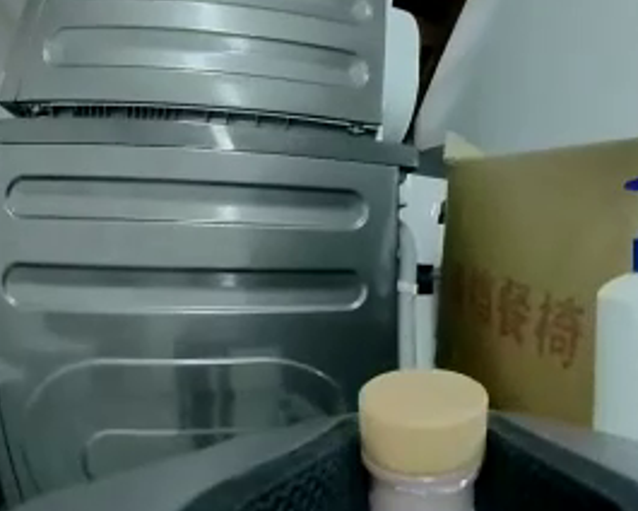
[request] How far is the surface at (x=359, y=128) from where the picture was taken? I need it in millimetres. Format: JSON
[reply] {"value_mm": 435}
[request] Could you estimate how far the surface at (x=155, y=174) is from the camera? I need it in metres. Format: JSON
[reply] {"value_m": 0.392}
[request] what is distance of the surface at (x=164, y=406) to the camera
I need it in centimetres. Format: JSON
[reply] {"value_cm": 39.6}
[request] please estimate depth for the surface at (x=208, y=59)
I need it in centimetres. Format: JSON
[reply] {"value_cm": 39.9}
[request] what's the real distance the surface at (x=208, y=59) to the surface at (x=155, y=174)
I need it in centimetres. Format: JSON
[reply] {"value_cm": 14.6}
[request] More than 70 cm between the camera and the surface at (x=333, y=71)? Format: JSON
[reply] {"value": false}
